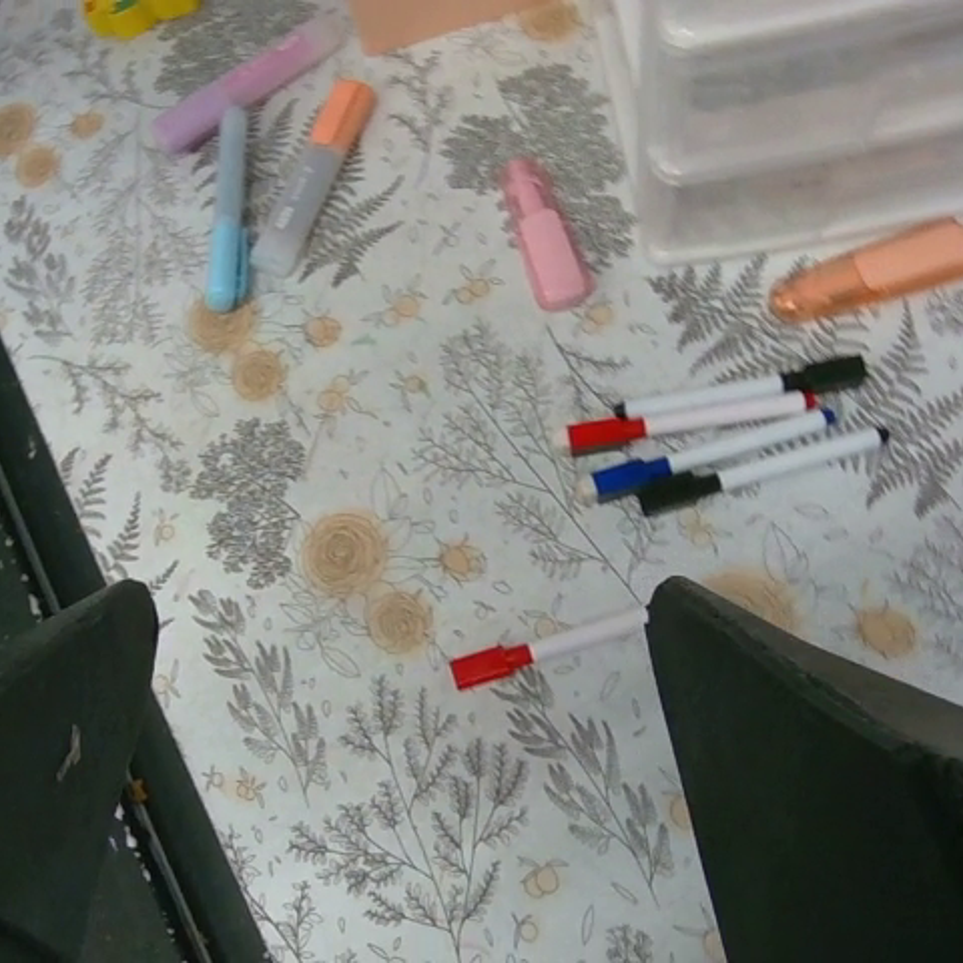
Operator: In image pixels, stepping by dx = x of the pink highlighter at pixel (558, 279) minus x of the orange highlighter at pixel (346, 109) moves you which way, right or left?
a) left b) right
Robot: b
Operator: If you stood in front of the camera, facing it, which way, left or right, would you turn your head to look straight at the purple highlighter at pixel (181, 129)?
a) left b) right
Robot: b
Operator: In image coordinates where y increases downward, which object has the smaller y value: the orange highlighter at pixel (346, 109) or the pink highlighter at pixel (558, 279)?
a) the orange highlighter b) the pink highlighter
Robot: a
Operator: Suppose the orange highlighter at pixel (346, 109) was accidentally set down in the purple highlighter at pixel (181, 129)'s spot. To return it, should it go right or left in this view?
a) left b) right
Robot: b
